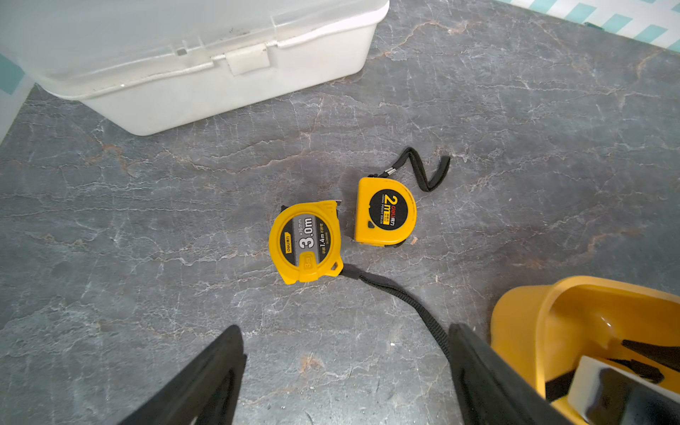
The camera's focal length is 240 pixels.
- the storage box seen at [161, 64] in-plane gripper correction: 0.125 m left and 0.096 m up
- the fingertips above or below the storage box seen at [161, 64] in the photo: below
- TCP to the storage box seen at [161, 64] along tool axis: 0.125 m
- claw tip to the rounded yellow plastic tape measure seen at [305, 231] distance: 0.106 m
